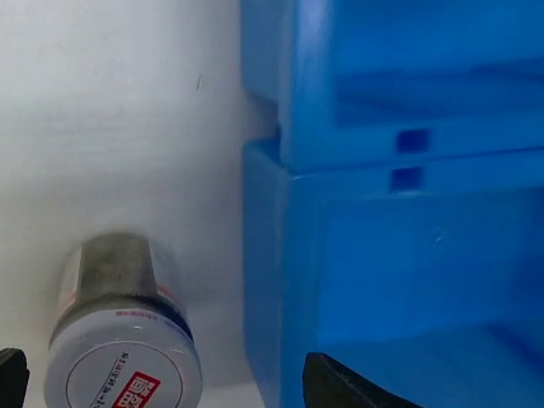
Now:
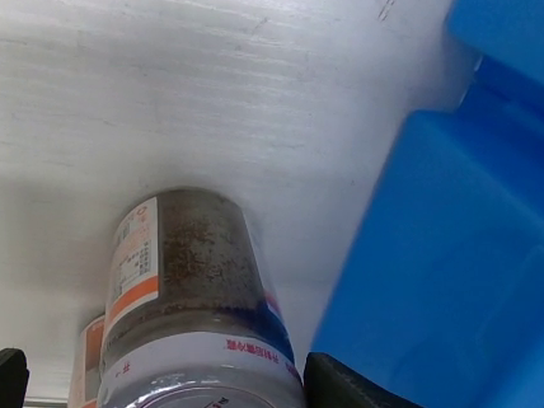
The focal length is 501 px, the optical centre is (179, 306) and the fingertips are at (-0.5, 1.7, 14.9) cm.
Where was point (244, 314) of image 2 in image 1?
[138, 298]
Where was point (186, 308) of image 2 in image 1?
[93, 300]
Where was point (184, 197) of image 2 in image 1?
[102, 240]
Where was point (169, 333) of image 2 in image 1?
[80, 316]
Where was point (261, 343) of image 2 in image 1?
[145, 310]
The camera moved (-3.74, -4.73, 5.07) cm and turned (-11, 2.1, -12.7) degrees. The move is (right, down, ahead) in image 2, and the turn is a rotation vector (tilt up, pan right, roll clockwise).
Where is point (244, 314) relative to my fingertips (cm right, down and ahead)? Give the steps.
Same point in image 1: (138, 298)
Lens distortion: small
Corrected for the turn = (138, 298) rotated by (11, -2.1, 12.7) degrees = (132, 190)
Disparity in y = 190 − 314 = -124 px
Pixels from centre = 190 − 306 = -116 px
Depth = (focal length × move down − pixels from centre × move ahead) / disparity = (501 × (-4.73) − (-116) × 5.07) / (-124) = (-2369.73 − (-588.12)) / (-124) = -1781.61 / (-124) = 14.4 cm
Right of the camera = (x − centre x) × depth / focal length = (244 − 179) × 14.4 / 501 = 1.9 cm
Down from the camera = (y − centre y) × depth / focal length = (314 − 306) × 14.4 / 501 = 0.2 cm
From the fingertips = (right, down, depth) − fingertips = (1.9, 0.2, 14.4) − (-0.5, 1.7, 14.9) = (2.4, -1.5, -0.5) cm
Is that point where the fingertips would close? maybe
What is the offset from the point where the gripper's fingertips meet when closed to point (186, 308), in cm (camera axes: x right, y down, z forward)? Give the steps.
Same point in image 1: (93, 300)
Lens distortion: small
Corrected for the turn = (93, 300) rotated by (11, -2.1, 12.7) degrees = (86, 181)
Disparity in y = 181 − 308 = -127 px
Pixels from centre = 181 − 306 = -125 px
Depth = (focal length × move down − pixels from centre × move ahead) / disparity = (501 × (-4.73) − (-125) × 5.07) / (-127) = (-2369.73 − (-633.75)) / (-127) = -1735.98 / (-127) = 13.7 cm
Right of the camera = (x − centre x) × depth / focal length = (186 − 179) × 13.7 / 501 = 0.2 cm
Down from the camera = (y − centre y) × depth / focal length = (308 − 306) × 13.7 / 501 = 0.1 cm
From the fingertips = (right, down, depth) − fingertips = (0.2, 0.1, 13.7) − (-0.5, 1.7, 14.9) = (0.7, -1.6, -1.2) cm
Is that point where the fingertips would close? no
